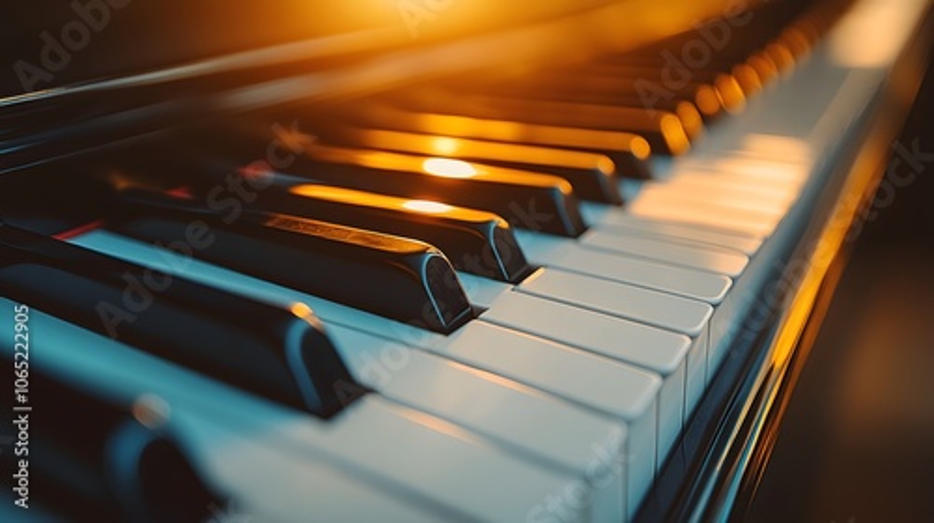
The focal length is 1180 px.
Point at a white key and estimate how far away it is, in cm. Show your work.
Location: (608, 344)
Edge pixels: (505, 294), (684, 385)
Size in the image = √((684 − 505)² + (385 − 294)²) = 201 px
Actual size ≈ 3.9 cm
Distance from the camera = focal length × actual size / size in the image = 1180 × 3.9 / 201 = 22.9 cm
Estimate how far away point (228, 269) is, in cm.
25.1
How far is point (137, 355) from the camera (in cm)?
21.7
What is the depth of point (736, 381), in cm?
24.9
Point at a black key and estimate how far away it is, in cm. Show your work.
Location: (355, 212)
Edge pixels: (127, 163), (531, 268)
Size in the image = √((531 − 127)² + (268 − 163)²) = 417 px
Actual size ≈ 9.2 cm
Distance from the camera = focal length × actual size / size in the image = 1180 × 9.2 / 417 = 26.0 cm
